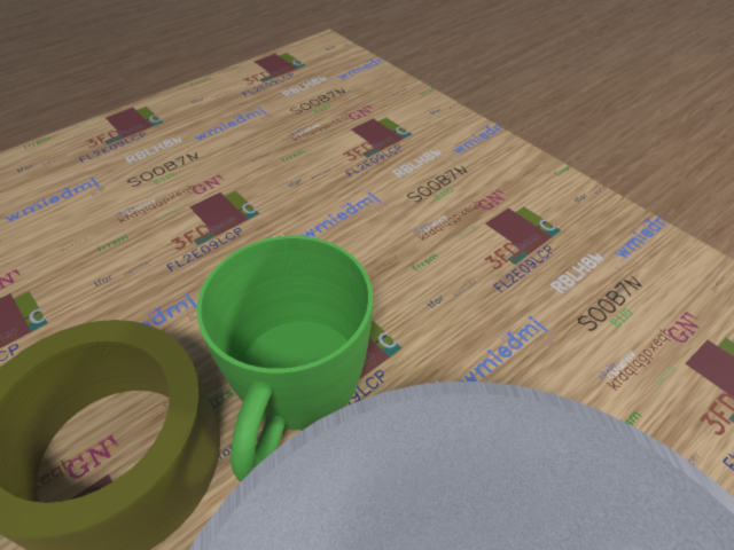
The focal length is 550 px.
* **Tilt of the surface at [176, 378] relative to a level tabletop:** 0°
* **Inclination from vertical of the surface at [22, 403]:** 0°
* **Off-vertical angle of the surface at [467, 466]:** 26°
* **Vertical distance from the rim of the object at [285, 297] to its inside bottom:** 6.3 cm
